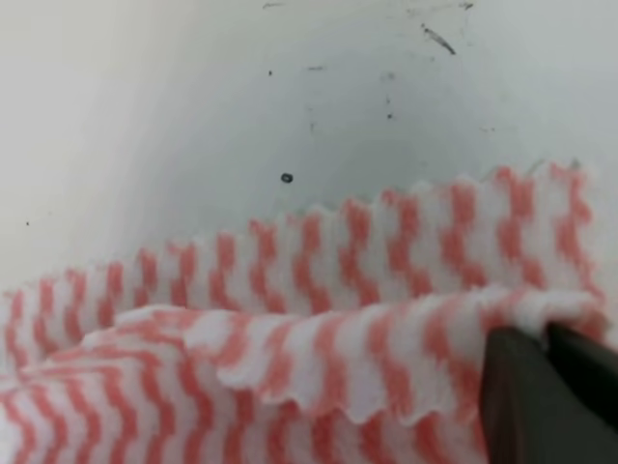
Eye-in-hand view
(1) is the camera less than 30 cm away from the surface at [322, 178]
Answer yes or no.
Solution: Yes
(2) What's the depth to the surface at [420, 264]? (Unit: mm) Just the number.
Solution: 146
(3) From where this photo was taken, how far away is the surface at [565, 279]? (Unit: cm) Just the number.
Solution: 13.2
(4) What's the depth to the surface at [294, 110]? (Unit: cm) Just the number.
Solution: 17.2
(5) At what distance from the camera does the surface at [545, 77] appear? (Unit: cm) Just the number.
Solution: 14.7
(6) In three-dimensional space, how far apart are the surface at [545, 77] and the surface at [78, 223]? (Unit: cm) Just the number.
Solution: 15.0
